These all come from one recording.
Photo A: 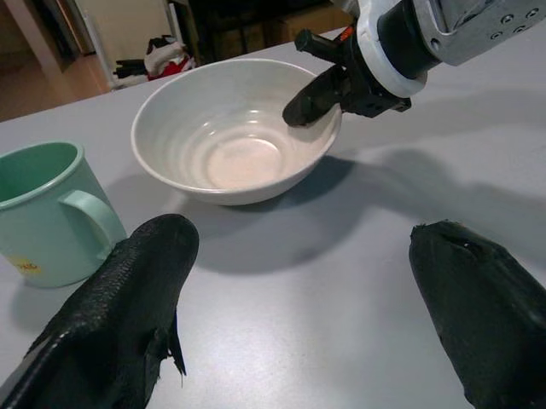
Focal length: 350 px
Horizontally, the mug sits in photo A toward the left.
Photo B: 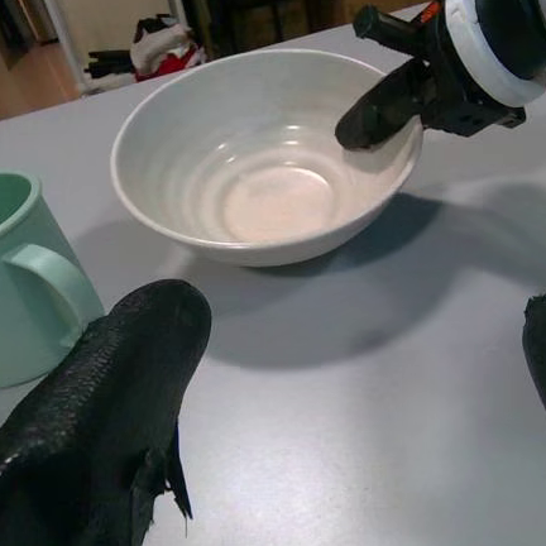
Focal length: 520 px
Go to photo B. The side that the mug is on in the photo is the left.
